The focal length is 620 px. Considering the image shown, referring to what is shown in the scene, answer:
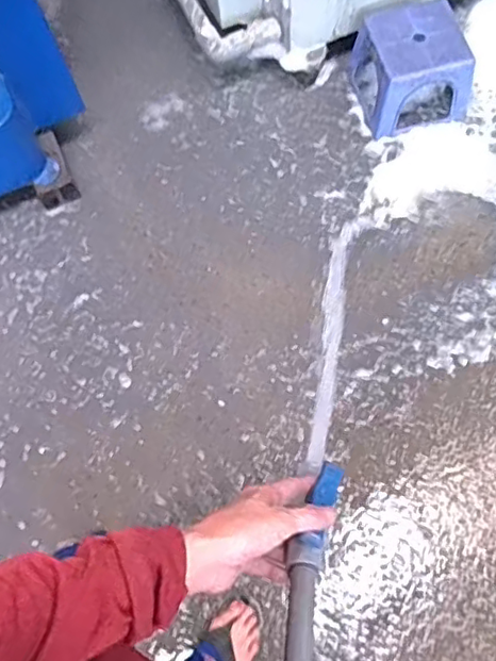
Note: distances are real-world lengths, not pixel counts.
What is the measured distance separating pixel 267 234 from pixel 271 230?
16mm

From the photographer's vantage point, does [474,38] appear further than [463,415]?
Yes

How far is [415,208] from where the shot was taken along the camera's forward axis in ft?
5.18

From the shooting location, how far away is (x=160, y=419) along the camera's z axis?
1.44 meters

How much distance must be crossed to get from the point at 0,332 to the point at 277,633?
944mm

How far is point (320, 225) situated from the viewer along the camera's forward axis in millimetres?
1577

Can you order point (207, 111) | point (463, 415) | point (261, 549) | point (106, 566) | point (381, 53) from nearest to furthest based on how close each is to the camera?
point (106, 566) → point (261, 549) → point (463, 415) → point (381, 53) → point (207, 111)

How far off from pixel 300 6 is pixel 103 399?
1.08 m

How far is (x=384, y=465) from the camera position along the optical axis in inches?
53.86

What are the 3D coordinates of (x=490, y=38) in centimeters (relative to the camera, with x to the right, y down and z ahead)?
(71.5, -86.1, 178.9)

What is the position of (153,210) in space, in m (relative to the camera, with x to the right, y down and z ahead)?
(-0.250, -0.319, 1.640)

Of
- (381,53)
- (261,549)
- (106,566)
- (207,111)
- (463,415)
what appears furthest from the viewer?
(207,111)

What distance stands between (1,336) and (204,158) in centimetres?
70.4

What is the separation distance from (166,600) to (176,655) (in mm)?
1016

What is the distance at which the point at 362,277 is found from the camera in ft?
5.00

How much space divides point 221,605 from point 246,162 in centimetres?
109.2

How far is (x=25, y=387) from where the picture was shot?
1488mm

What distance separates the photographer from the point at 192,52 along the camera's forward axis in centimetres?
182.9

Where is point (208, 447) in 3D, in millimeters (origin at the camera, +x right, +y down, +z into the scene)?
(-89, 263, 1406)

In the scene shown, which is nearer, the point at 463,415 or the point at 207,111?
the point at 463,415

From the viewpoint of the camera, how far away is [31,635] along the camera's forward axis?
352mm

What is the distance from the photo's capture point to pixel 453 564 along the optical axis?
1.28 meters

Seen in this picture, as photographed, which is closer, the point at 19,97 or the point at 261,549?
the point at 261,549
